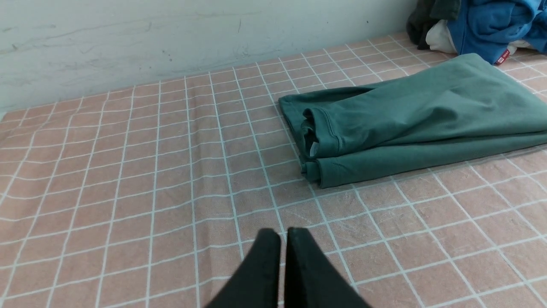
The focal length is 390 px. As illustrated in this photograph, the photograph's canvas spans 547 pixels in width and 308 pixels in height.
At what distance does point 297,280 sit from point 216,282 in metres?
0.302

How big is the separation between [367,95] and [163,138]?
309 millimetres

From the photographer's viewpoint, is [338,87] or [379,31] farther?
[379,31]

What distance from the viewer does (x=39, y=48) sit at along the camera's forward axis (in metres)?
0.681

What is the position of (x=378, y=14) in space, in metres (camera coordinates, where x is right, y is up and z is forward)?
(0.209, 0.293, 0.785)

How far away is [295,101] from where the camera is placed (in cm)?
61.1

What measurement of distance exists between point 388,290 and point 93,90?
0.655m

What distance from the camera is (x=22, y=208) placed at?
0.491 m

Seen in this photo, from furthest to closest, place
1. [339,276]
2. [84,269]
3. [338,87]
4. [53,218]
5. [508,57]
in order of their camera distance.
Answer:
[508,57]
[338,87]
[53,218]
[84,269]
[339,276]

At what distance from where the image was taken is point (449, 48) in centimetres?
69.1

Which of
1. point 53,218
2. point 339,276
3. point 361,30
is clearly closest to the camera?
point 339,276

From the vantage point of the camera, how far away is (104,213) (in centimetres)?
46.8

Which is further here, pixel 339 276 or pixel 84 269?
pixel 84 269

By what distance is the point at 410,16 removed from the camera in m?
0.742

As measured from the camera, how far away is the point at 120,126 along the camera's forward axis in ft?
2.068

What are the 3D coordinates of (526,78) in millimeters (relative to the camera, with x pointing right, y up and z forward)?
(401, 129, 618)

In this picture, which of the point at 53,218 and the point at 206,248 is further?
the point at 53,218

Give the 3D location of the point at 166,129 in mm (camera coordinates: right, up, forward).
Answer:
(-172, 47, 608)

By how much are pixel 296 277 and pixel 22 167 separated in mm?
599

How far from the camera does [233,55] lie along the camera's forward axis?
76.7cm

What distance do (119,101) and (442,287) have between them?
1.966 feet

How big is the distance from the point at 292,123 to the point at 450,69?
24.2 cm

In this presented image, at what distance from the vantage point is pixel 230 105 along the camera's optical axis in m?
0.643
